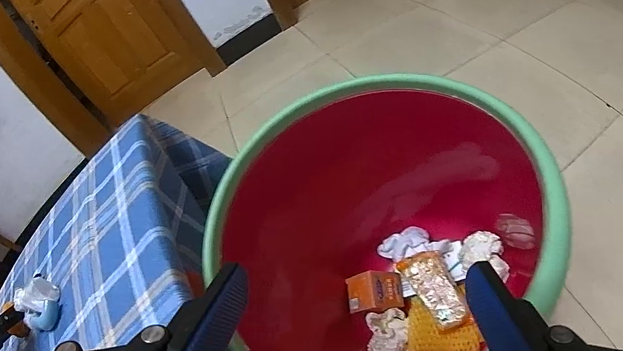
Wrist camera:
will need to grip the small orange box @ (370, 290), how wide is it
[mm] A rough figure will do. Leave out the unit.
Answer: 62
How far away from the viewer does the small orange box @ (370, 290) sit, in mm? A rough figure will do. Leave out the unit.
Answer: 364
